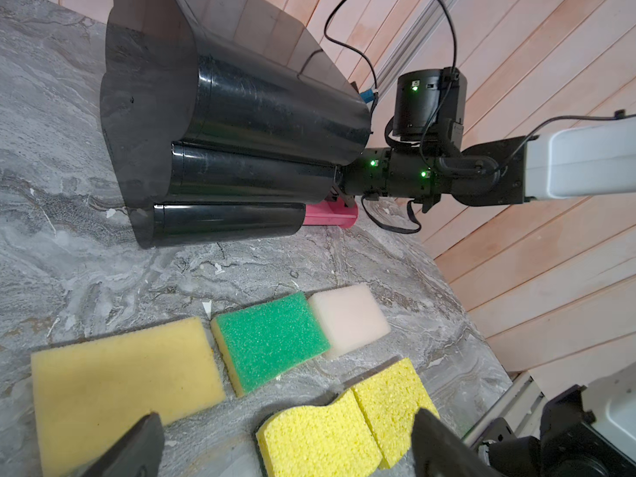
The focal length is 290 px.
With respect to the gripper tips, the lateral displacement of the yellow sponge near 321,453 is 30 millimeters right.
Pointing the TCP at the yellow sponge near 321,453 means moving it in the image down.
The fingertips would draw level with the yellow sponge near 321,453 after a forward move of 88 millimeters.
